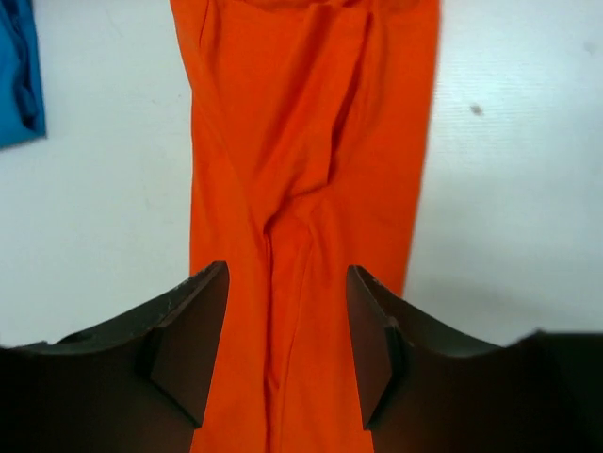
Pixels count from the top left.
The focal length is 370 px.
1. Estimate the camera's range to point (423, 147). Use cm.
27.9 cm
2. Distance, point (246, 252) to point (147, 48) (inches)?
9.5 in
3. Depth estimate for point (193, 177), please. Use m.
0.364 m
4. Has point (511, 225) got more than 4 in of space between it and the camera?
yep
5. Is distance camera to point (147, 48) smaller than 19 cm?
nope
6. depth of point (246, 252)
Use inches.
13.5 in
